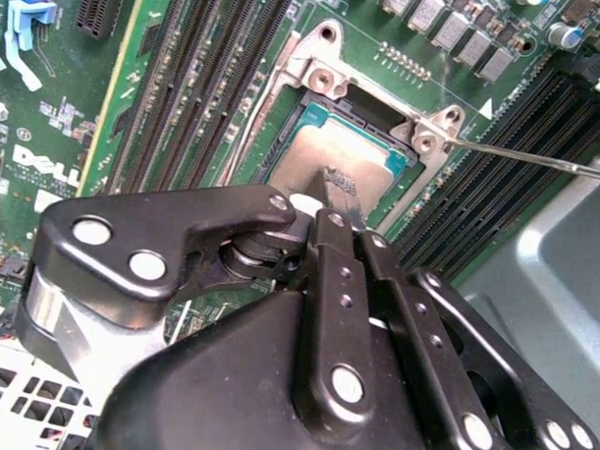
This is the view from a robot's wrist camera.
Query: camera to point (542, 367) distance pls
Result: 142mm or so.
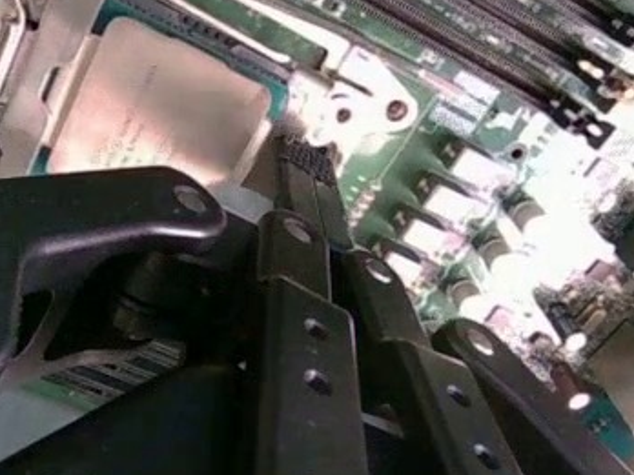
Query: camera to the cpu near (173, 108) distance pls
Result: 152mm or so.
